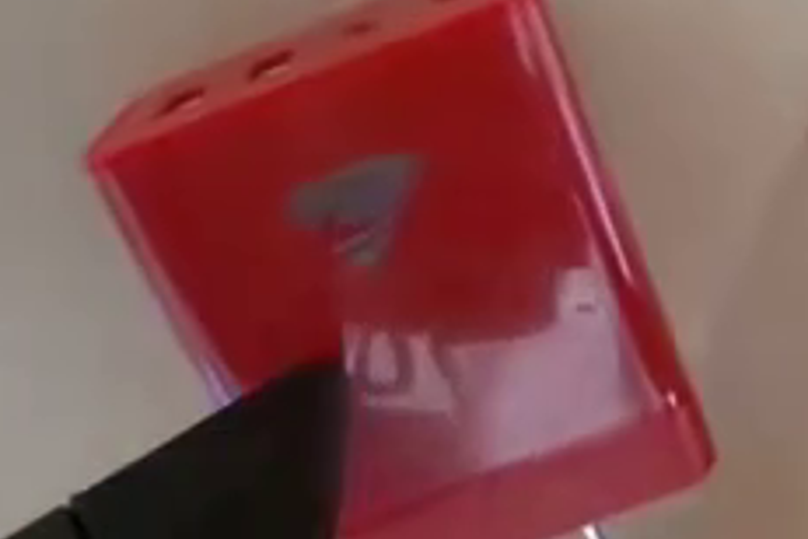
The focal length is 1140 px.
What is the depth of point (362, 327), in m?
0.106
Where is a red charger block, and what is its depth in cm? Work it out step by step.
Location: (351, 183)
Endpoints: (203, 370), (621, 208)
Span in pixels = sqrt((621 - 203)^2 + (370 - 208)^2) = 448 px
Physical span: about 4.2 cm
Distance from the camera = focal length * physical span / span in pixels = 1140 * 4.2 / 448 = 10.7 cm
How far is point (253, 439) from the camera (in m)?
0.086
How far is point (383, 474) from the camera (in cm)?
11.1
